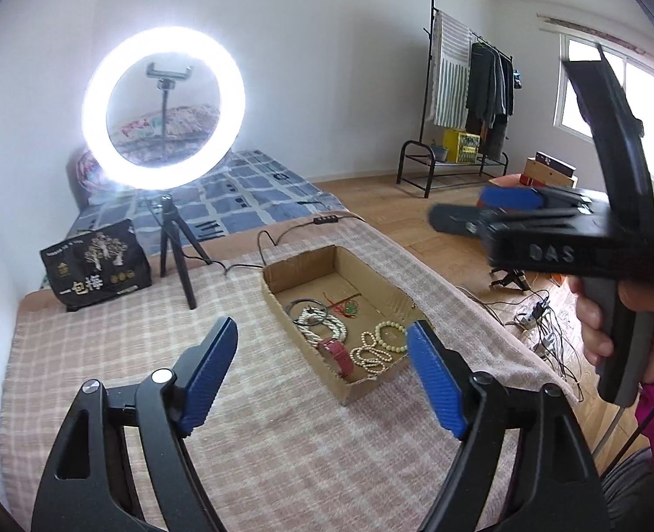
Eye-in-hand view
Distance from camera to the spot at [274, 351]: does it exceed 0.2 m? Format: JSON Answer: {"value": true}
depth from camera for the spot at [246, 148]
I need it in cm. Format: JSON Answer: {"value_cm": 153.6}
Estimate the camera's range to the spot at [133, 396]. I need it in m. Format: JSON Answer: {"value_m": 0.063}
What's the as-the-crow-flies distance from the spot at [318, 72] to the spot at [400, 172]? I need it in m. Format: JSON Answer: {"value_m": 1.002}
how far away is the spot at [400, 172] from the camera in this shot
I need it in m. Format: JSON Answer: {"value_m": 2.001}
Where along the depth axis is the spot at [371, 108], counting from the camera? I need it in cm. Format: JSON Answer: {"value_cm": 178.9}
